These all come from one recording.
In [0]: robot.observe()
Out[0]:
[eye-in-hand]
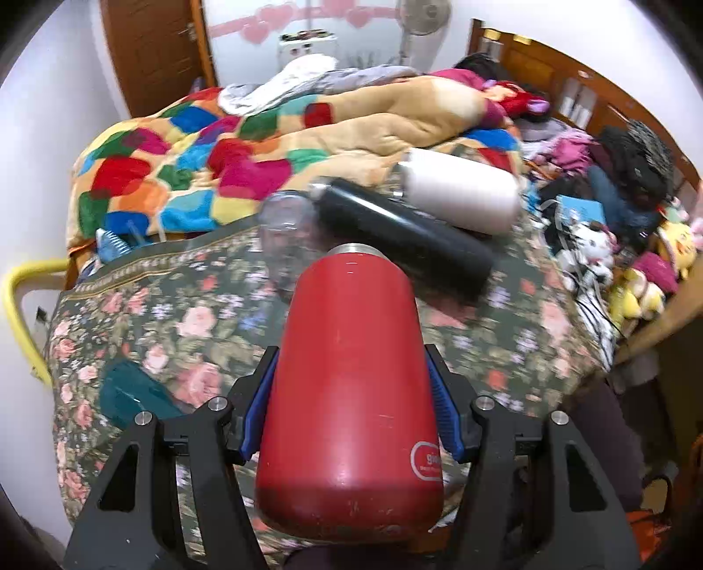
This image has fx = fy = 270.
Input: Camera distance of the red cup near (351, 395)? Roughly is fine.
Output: 74 mm
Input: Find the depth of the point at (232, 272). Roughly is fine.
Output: 287 mm
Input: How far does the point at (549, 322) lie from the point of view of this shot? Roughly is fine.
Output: 257 mm
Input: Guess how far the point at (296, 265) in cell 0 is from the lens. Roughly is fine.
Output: 247 mm
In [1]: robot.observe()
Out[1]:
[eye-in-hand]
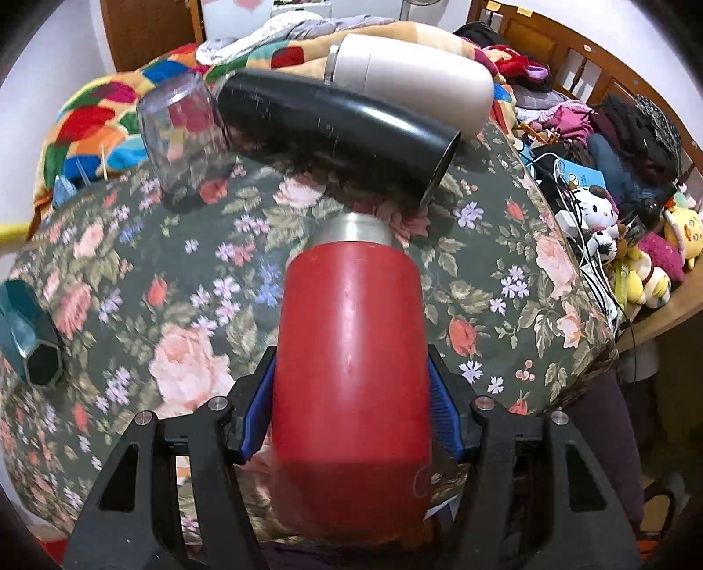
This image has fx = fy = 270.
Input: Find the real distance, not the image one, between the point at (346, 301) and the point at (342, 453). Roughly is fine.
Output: 49 mm
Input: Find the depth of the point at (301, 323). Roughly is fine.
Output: 92 mm
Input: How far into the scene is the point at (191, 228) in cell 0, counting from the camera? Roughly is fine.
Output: 447 mm
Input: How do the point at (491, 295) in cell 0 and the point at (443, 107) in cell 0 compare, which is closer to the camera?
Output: The point at (491, 295) in cell 0
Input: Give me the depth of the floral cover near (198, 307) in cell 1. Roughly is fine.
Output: 143 mm
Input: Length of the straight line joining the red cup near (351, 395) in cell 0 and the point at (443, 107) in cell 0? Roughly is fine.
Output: 684 mm
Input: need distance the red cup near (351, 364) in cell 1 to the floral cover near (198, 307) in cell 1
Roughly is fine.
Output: 112 mm
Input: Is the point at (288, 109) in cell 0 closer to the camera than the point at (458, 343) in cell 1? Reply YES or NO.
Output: NO
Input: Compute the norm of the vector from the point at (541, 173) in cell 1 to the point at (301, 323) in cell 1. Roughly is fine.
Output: 682 mm
